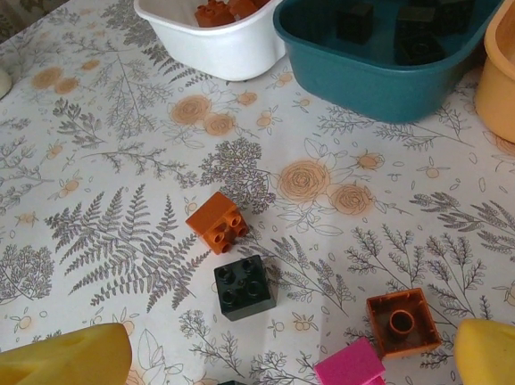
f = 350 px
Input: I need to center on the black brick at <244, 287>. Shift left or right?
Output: left
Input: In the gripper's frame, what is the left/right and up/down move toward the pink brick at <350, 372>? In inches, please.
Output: right by 1.2 inches / down by 3.0 inches
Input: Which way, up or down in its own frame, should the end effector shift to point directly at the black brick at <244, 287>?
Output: down
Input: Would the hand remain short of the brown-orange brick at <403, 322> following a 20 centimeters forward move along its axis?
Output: no
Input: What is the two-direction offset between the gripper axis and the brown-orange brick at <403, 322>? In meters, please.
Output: right by 0.064 meters / down by 0.068 meters
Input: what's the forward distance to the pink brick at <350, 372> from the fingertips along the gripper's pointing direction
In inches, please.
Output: approximately 2.0 inches
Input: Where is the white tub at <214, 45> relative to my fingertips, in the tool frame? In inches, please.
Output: left by 2.5 inches / up by 2.8 inches / forward by 10.5 inches
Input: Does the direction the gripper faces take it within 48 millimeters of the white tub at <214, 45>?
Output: no
